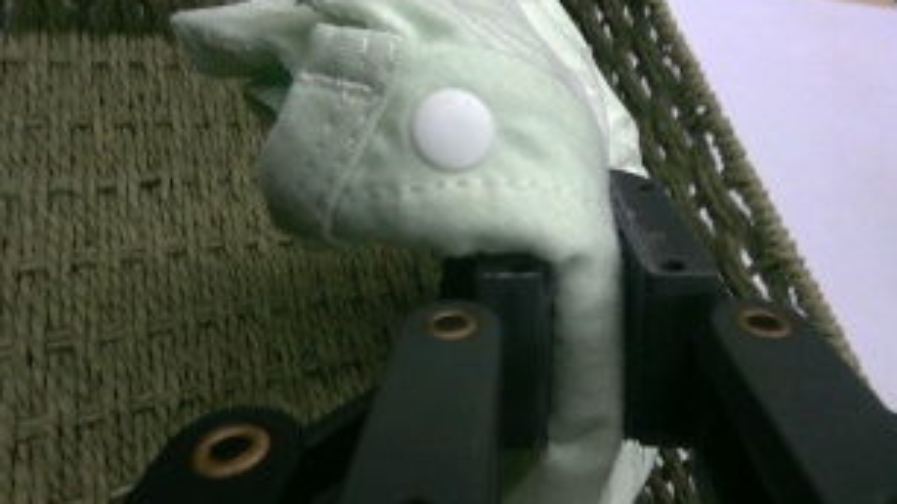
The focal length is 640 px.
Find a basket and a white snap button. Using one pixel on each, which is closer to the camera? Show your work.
Basket: pixel (112, 306), depth ~ 19.7 cm
White snap button: pixel (452, 124), depth ~ 8.2 cm
Compare the depths: 8.2 < 19.7
Closer: white snap button
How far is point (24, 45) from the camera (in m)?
0.223
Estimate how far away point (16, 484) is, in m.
0.166
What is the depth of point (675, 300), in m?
0.078
